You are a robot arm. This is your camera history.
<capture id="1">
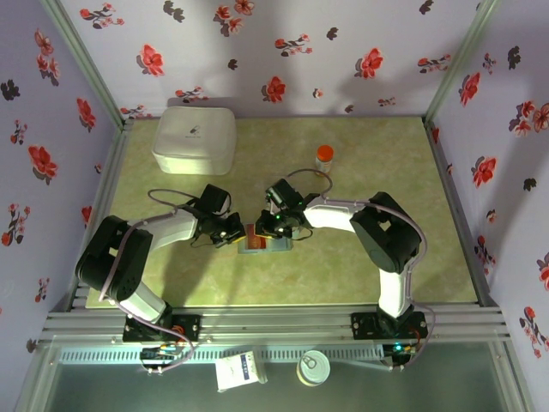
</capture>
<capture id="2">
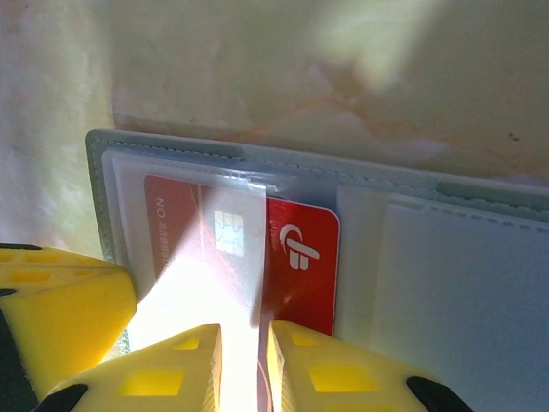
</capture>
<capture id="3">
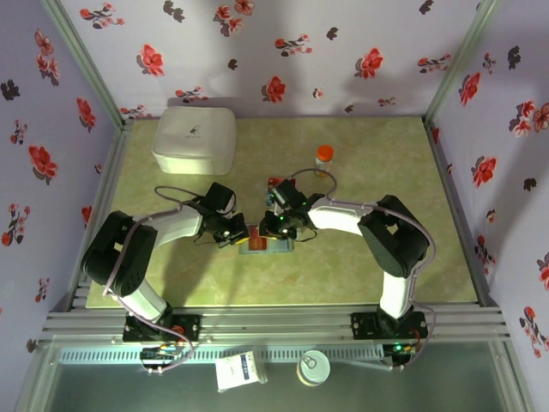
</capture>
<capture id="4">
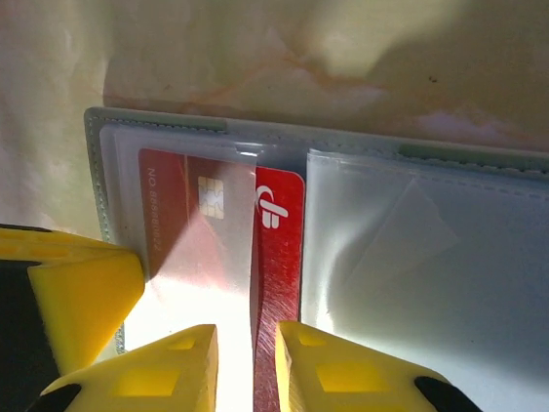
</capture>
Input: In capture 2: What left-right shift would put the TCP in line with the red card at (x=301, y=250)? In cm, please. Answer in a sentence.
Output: Laterally, the red card at (x=301, y=250) lies away from the gripper tips by 1.2 cm to the right.
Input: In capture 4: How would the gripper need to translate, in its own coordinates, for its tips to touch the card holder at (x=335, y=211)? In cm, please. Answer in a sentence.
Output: Getting the fingertips onto the card holder at (x=335, y=211) requires moving 2.0 cm to the right, 3.2 cm up and 0.7 cm forward.
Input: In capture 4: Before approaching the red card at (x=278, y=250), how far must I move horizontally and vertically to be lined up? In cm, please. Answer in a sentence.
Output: The horizontal and vertical correction to target the red card at (x=278, y=250) is 0.8 cm to the right and 1.8 cm up.
